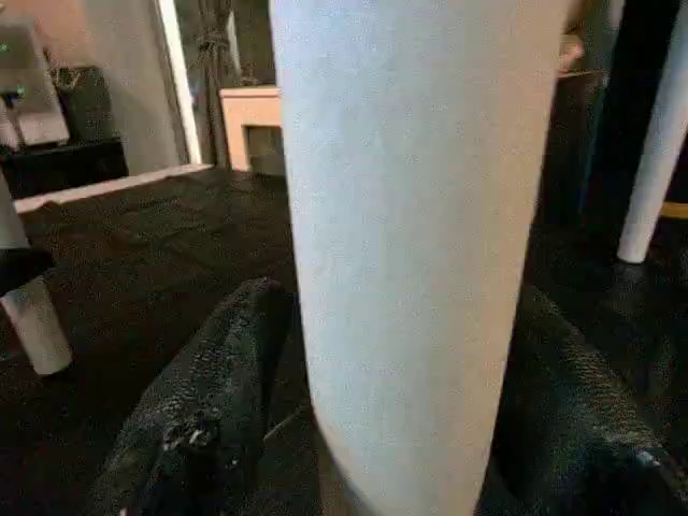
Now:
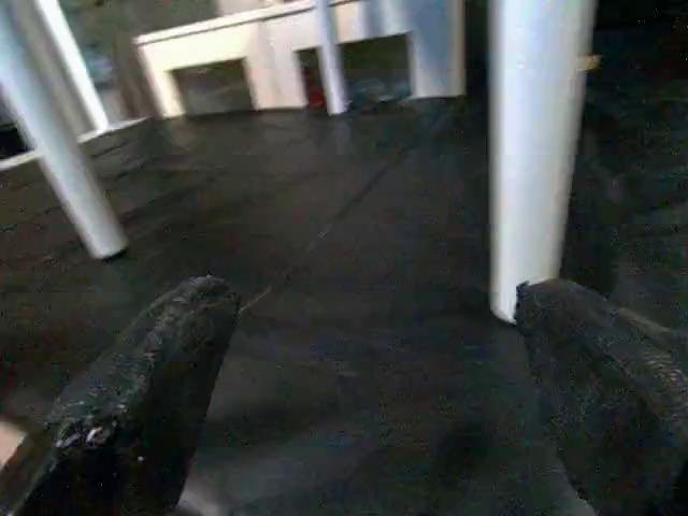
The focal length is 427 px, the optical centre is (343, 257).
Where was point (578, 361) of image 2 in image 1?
on the gripper
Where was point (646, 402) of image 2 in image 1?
on the gripper
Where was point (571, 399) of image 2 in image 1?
on the gripper
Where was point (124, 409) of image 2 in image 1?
on the gripper
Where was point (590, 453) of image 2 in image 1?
on the gripper
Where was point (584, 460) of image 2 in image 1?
on the gripper
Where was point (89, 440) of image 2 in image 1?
on the gripper
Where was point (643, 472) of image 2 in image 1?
on the gripper
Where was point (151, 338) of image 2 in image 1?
on the gripper
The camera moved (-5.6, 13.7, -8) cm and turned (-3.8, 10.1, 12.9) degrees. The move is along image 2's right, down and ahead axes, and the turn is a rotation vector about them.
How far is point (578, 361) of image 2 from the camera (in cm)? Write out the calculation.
In image 1: it moves with the camera, so can't triangulate
Depth ≈ 7.4 cm
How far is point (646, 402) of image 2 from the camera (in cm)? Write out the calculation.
In image 1: it moves with the camera, so can't triangulate
Depth ≈ 6.0 cm
